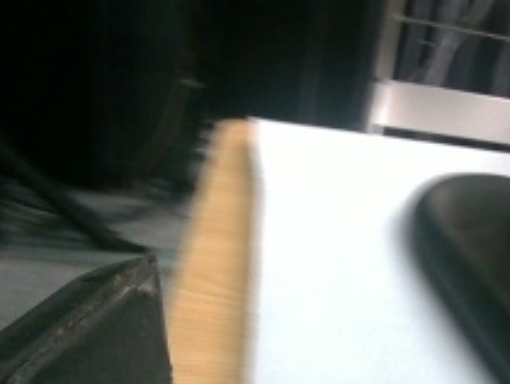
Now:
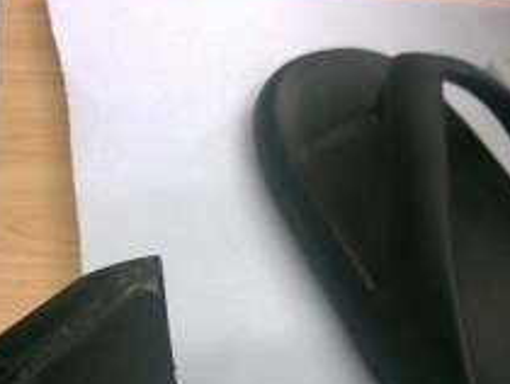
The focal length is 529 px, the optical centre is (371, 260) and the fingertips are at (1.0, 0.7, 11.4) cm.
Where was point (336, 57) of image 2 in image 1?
[484, 179]
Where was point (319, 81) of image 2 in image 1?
[469, 190]
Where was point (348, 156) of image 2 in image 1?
[496, 245]
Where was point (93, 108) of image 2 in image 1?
[279, 200]
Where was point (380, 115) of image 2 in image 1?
out of view
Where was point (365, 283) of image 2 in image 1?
out of view
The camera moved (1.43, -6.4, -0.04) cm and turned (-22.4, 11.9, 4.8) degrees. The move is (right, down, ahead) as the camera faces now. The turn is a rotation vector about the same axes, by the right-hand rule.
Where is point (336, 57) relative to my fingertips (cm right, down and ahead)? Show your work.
Same point in image 1: (484, 179)
Lens distortion: small
With the camera's turn undone = (484, 179) rotated by (22.4, -11.9, -4.8) degrees = (362, -61)
Disparity in y = -61 - 57 = -118 px
Pixels from centre = -61 - 260 = -321 px
Depth = (focal length * move down - pixels from centre * move ahead) / disparity = (529 * (-6.4) - (-321) * (-0.04)) / (-118) = (-3385.6 - 12.84) / (-118) = -3398.44 / (-118) = 28.8 cm
Right of the camera = (x - centre x) * depth / focal length = (336 - 371) * 28.8 / 529 = -1.9 cm
Down from the camera = (y - centre y) * depth / focal length = (57 - 260) * 28.8 / 529 = -11.1 cm
From the fingertips = (right, down, depth) - fingertips = (-1.9, -11.1, 28.8) - (1.0, 0.7, 11.4) = (-2.9, -11.8, 17.4) cm
Between the fingers? no
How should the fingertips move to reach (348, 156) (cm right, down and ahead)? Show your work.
Same point in image 1: (496, 245)
Lens distortion: small
With the camera's turn undone = (496, 245) rotated by (22.4, -11.9, -4.8) degrees = (378, 20)
Disparity in y = 20 - 156 = -136 px
Pixels from centre = 20 - 260 = -240 px
Depth = (focal length * move down - pixels from centre * move ahead) / disparity = (529 * (-6.4) - (-240) * (-0.04)) / (-136) = (-3385.6 - 9.6) / (-136) = -3395.2 / (-136) = 25.0 cm
Right of the camera = (x - centre x) * depth / focal length = (348 - 371) * 25.0 / 529 = -1.1 cm
Down from the camera = (y - centre y) * depth / focal length = (156 - 260) * 25.0 / 529 = -4.9 cm
From the fingertips = (right, down, depth) - fingertips = (-1.1, -4.9, 25.0) - (1.0, 0.7, 11.4) = (-2.1, -5.6, 13.6) cm
Between the fingers? no
